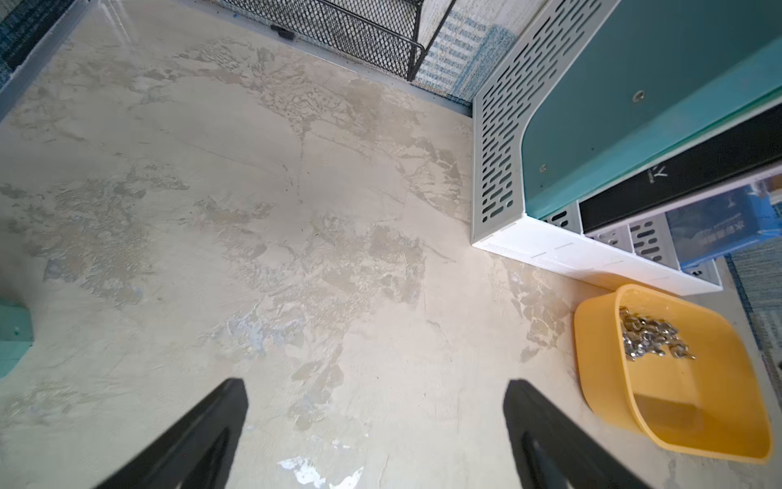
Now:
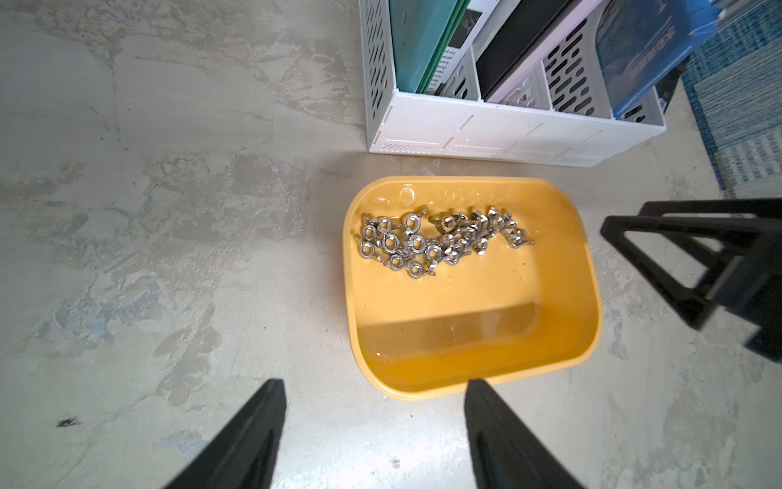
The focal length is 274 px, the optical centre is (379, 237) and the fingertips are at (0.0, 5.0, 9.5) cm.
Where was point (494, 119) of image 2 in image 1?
[586, 249]
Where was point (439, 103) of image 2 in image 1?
[551, 229]
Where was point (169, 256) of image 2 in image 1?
[316, 295]
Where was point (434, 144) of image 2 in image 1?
[527, 253]
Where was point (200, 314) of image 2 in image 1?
[331, 351]
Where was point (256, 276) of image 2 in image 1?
[377, 329]
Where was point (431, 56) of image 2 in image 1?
[567, 202]
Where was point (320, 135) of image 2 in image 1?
[437, 223]
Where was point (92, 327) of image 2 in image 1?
[252, 340]
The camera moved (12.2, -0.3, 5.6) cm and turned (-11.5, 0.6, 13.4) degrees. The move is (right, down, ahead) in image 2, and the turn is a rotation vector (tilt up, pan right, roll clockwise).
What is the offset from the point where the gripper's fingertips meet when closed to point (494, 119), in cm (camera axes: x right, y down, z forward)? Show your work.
Match in image 1: (586, 249)
Lens distortion: small
Without the rotation = (586, 249) rotated by (11.5, -0.6, -13.4) degrees = (578, 145)
Parallax in x = 578 − 494 = 84 px
Pixels from centre = 578 − 379 = 199 px
Depth = (focal length × move right − pixels from centre × move ahead) ÷ parallax = (274 × 12.2 − 199 × 5.6) ÷ 84 = (3342.8 − 1114.4) ÷ 84 = 2228.4 ÷ 84 = 26.5 cm
Right of the camera ≈ 11.2 cm
Down from the camera ≈ -10.8 cm
From the fingertips = (right, down, depth) − fingertips = (11.2, -10.8, 26.5) − (0.0, 5.0, 9.5) = (11.2, -15.8, 17.0) cm
Is that point where the fingertips would close? no
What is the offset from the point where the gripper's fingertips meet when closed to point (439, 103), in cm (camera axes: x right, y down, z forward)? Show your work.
Match in image 1: (551, 229)
Lens distortion: small
Without the rotation = (551, 229) rotated by (11.5, -0.6, -13.4) degrees = (541, 132)
Parallax in x = 541 − 439 = 102 px
Pixels from centre = 541 − 379 = 162 px
Depth = (focal length × move right − pixels from centre × move ahead) ÷ parallax = (274 × 12.2 − 162 × 5.6) ÷ 102 = (3342.8 − 907.2) ÷ 102 = 2435.6 ÷ 102 = 23.9 cm
Right of the camera ≈ 5.3 cm
Down from the camera ≈ -10.9 cm
From the fingertips = (right, down, depth) − fingertips = (5.3, -10.9, 23.9) − (0.0, 5.0, 9.5) = (5.3, -15.9, 14.4) cm
Is that point where the fingertips would close? no
